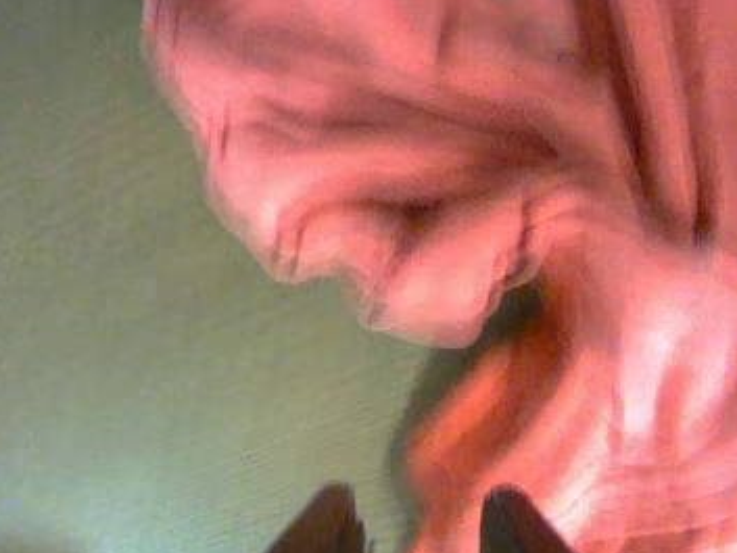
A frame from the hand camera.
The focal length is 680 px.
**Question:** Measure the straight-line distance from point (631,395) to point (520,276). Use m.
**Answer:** About 0.052 metres.

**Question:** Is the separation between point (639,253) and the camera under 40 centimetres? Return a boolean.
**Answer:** True

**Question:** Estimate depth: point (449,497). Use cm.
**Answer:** About 22.9 centimetres.

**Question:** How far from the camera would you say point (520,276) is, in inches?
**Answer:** About 8.7 inches.

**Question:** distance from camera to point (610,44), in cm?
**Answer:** About 19.6 centimetres.

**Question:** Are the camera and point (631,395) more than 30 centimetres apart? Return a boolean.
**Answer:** False

